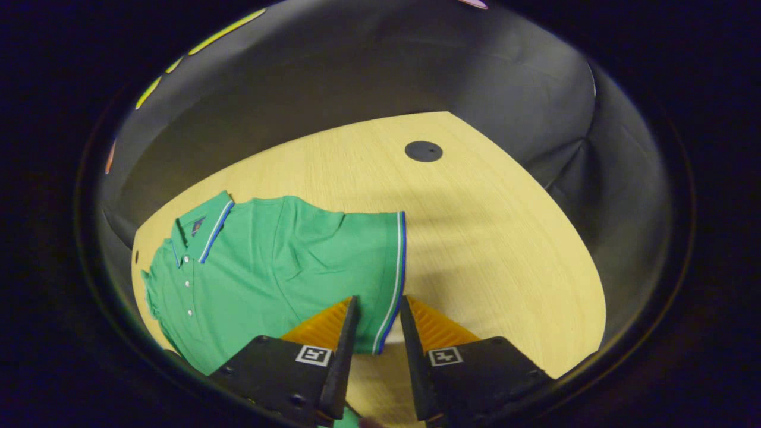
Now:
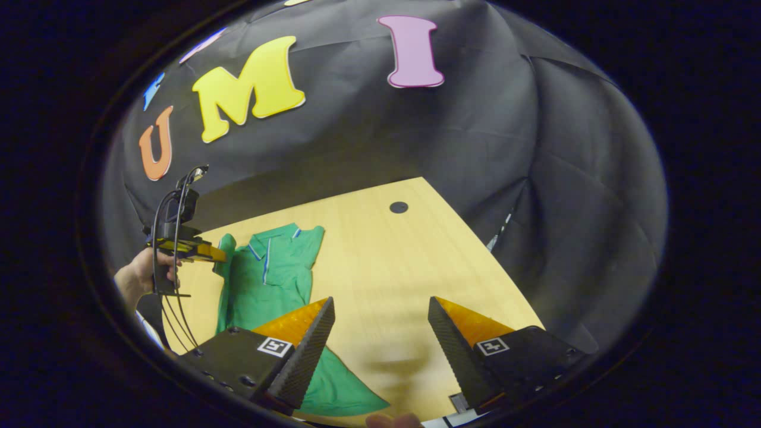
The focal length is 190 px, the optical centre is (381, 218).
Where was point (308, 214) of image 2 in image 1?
[250, 171]
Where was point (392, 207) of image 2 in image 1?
[411, 149]
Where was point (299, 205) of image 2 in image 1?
[241, 158]
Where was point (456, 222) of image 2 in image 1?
[537, 189]
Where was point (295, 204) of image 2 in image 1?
[235, 158]
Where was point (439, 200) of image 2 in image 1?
[492, 146]
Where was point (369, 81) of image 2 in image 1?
out of view
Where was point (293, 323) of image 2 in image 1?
on the gripper
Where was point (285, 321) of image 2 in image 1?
on the gripper
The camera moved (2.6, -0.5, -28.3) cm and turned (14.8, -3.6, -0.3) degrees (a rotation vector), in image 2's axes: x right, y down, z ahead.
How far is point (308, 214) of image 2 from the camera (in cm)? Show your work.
In image 1: (250, 171)
Lens distortion: too large to triangulate
Depth by eye ≈ 56.4 cm
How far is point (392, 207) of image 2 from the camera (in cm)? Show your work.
In image 1: (411, 149)
Lens distortion: too large to triangulate
Depth by eye ≈ 54.8 cm
